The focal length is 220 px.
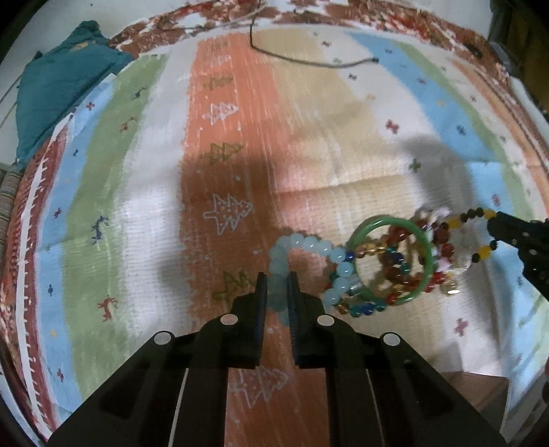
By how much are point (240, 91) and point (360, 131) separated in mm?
153

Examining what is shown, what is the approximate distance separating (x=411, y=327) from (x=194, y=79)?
15.34 inches

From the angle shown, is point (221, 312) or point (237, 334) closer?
point (237, 334)

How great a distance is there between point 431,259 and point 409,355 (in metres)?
0.119

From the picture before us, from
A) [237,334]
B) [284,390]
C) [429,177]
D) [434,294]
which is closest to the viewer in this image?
[237,334]

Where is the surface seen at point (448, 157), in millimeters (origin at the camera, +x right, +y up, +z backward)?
(204, 79, -183)

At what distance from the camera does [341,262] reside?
15.1 centimetres

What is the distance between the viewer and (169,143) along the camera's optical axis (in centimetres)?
20.2

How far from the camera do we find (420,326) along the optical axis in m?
0.134

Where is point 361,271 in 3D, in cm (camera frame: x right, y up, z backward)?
(6.8, -3.7, -15.5)

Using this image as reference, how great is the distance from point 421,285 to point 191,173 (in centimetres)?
21.8

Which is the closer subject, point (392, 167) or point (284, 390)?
point (284, 390)

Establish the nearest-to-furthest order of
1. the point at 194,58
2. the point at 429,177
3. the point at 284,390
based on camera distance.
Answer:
1. the point at 284,390
2. the point at 429,177
3. the point at 194,58

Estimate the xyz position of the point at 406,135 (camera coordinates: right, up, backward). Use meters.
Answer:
(0.150, 0.101, -0.197)

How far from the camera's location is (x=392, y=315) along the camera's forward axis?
0.458 ft

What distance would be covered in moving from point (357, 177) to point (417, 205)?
0.216ft

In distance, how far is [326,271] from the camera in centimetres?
15.5

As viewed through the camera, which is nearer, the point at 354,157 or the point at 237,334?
the point at 237,334

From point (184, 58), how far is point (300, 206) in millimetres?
352

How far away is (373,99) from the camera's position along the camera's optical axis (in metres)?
0.220

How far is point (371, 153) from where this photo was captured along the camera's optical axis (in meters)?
0.189

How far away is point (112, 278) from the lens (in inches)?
6.04

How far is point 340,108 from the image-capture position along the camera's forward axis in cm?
21.4
